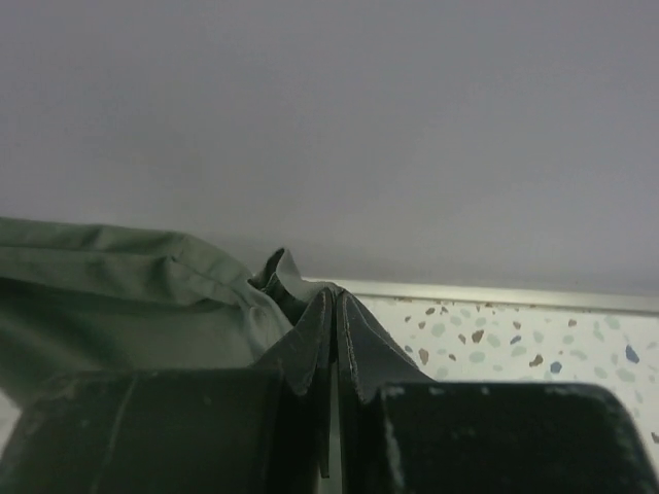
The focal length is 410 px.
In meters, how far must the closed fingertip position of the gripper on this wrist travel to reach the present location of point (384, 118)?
0.230

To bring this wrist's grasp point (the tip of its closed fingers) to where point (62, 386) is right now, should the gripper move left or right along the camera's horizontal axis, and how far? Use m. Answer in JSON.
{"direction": "left", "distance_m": 0.022}

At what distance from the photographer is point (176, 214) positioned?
51.5 centimetres

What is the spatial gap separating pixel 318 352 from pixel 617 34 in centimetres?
28.9

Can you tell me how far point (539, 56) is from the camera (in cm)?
27.0

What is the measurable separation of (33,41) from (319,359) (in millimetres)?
385

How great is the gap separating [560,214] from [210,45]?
357 millimetres

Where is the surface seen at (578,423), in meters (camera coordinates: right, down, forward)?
(0.019, 0.013, 0.031)

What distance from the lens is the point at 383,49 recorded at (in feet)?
0.928

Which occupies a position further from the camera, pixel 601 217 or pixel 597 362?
pixel 597 362

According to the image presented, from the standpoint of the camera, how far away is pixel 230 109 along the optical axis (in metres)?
0.350

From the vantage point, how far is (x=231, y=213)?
493mm

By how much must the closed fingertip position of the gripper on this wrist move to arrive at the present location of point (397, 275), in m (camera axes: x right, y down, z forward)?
(0.085, 0.012, 0.414)

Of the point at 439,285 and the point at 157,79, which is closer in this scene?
the point at 157,79

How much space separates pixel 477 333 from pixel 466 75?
0.342m

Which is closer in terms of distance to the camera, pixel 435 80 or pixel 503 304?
pixel 435 80

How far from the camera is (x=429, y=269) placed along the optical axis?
0.537m

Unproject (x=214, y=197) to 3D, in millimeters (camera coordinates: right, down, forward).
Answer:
(-142, -65, 468)

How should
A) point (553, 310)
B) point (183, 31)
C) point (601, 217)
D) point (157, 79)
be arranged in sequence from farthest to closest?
point (553, 310)
point (601, 217)
point (157, 79)
point (183, 31)

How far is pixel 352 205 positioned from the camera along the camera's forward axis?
444 mm

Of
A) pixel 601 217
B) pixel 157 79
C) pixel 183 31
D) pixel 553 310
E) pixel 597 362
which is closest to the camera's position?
pixel 183 31

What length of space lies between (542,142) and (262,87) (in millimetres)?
234

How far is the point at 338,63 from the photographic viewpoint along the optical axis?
11.69 inches

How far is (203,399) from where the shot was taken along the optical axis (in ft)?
0.106

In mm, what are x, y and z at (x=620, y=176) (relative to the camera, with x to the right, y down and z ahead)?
(249, -68, 352)

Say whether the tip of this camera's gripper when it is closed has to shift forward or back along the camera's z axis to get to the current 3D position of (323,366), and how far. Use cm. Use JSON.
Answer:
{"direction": "back", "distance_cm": 6.7}

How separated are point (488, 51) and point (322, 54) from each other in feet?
0.378
